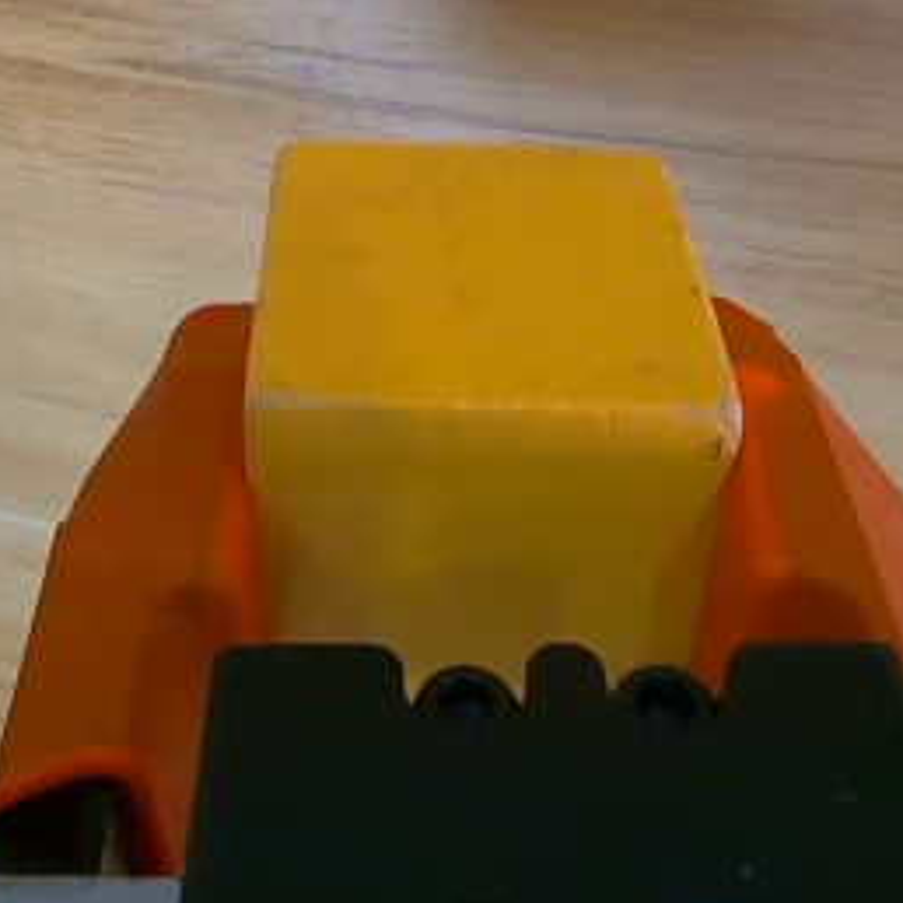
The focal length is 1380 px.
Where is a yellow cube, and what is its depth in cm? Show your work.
Location: (491, 390)
Edge pixels: (250, 414), (736, 414)
Span in the image = 736 − 250 = 486 px
Actual span ≈ 4.0 cm
Distance from the camera = focal length × actual span ÷ span in the image = 1380 × 4.0 ÷ 486 = 11.4 cm
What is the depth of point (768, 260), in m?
0.221
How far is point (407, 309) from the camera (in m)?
0.122
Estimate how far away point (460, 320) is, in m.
0.121
